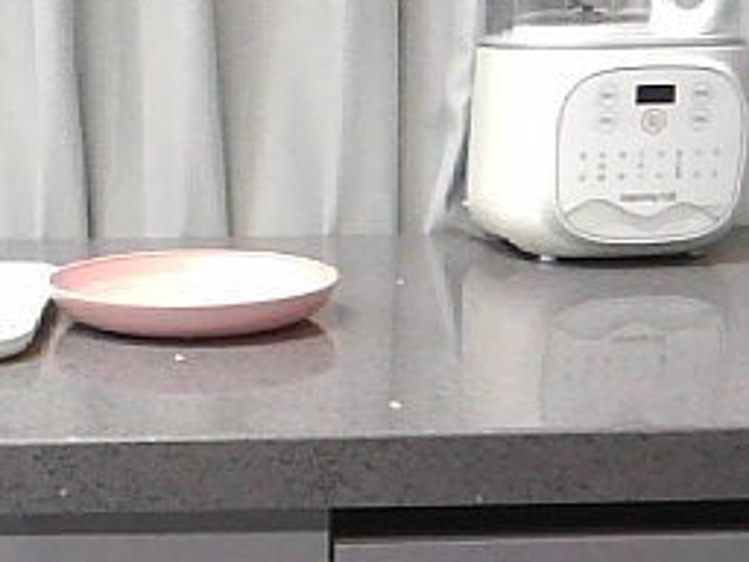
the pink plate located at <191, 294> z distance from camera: 1.027 meters
